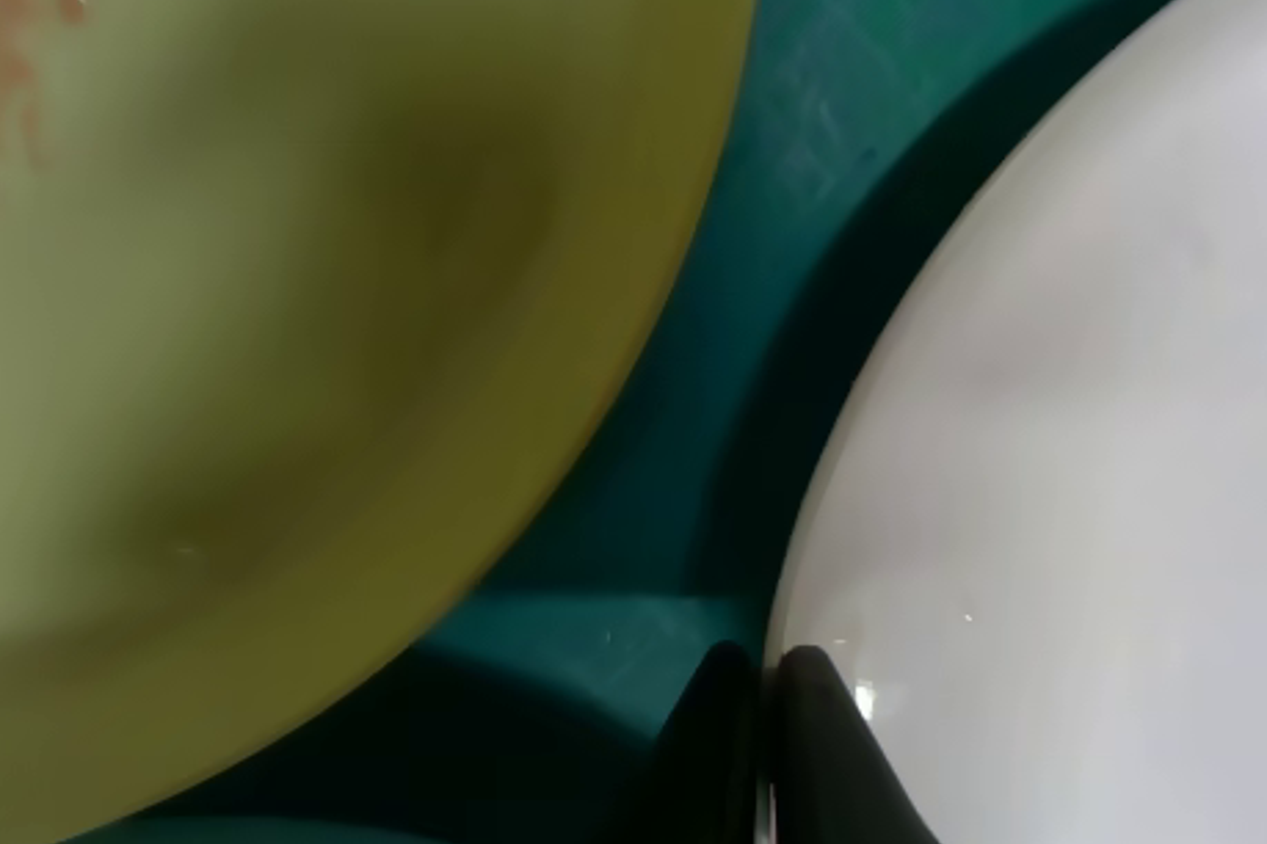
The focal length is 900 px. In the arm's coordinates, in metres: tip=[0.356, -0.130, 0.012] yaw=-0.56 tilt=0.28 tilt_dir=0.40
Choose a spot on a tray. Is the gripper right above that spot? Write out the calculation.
Tray: at (705, 495)
Spot straight below the gripper: (737, 619)
Offset right in the image: about -0.004 m
Offset up in the image: about 0.016 m
Image right, in the arm's axes = (cos(yaw), sin(yaw)) = (cos(-0.56), sin(-0.56)) = (0.847, -0.531)
Image up, in the arm's axes = (-sin(yaw), cos(yaw)) = (0.531, 0.847)
Move = offset right * image right + offset up * image up = -0.004 * (0.847, -0.531) + 0.016 * (0.531, 0.847) = (0.005, 0.016) m
Goal = tip + move = (0.356, -0.130) + (0.005, 0.016) = (0.361, -0.114) m
Length of the move = sqrt(0.005^2 + 0.016^2) = 0.017 m
Lined up (within 0.02 m)? 0.017 < 0.02, so yes
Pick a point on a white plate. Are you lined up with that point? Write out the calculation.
White plate: at (1260, 370)
Spot straight below the gripper: (737, 619)
Offset right in the image: about 0.065 m
Offset up in the image: about 0.030 m
Image right, in the arm's axes = (cos(yaw), sin(yaw)) = (cos(-0.56), sin(-0.56)) = (0.847, -0.531)
Image up, in the arm's axes = (-sin(yaw), cos(yaw)) = (0.531, 0.847)
Move = offset right * image right + offset up * image up = 0.065 * (0.847, -0.531) + 0.030 * (0.531, 0.847) = (0.071, -0.009) m
Goal = tip + move = (0.356, -0.130) + (0.071, -0.009) = (0.427, -0.139) m
Length of the move = sqrt(0.071^2 + (-0.009)^2) = 0.072 m
Lined up (within 0.02 m)? 0.072 >= 0.02, so no
